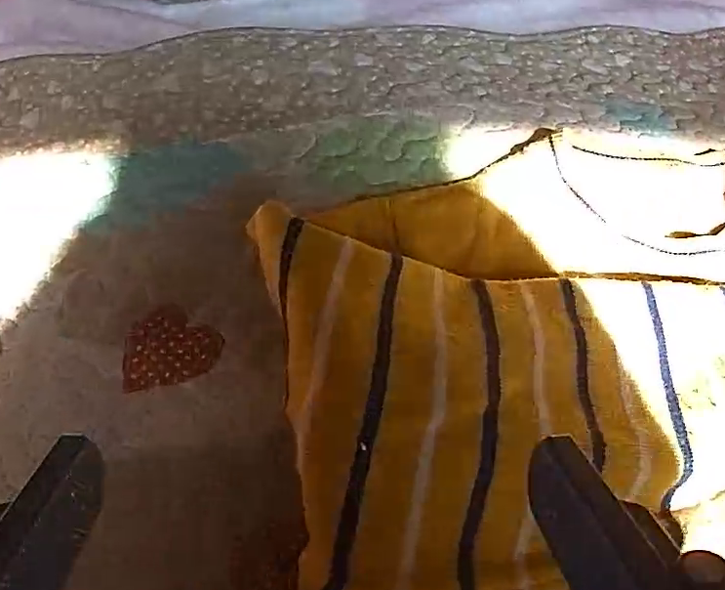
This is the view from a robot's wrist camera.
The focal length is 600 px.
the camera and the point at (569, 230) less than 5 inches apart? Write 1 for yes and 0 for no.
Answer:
0
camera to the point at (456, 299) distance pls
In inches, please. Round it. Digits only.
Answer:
9
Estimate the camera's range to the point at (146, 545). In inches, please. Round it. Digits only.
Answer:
8
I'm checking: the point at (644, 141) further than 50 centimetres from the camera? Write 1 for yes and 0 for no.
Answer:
0
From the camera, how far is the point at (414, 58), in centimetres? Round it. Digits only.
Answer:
36
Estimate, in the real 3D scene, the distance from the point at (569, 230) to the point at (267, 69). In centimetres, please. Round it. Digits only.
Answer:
20
